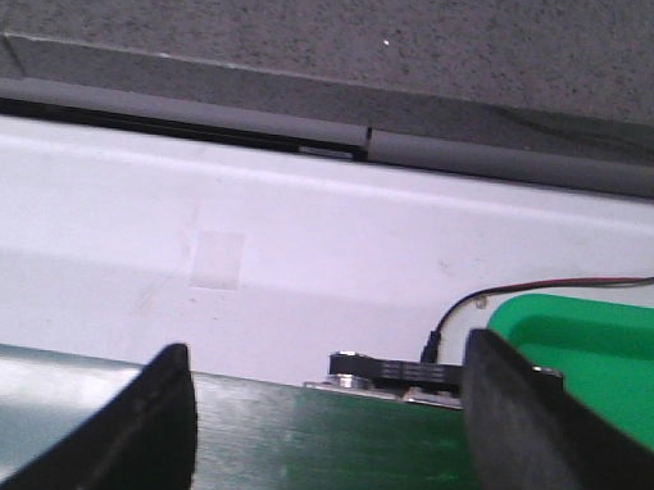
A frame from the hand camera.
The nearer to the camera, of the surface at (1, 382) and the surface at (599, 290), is the surface at (1, 382).
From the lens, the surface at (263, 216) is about 43 cm away.
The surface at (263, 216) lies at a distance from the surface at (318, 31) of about 13 cm.
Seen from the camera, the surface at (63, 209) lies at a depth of 42 cm.
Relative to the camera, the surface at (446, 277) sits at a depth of 42 cm.
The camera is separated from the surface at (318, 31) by 38 cm.
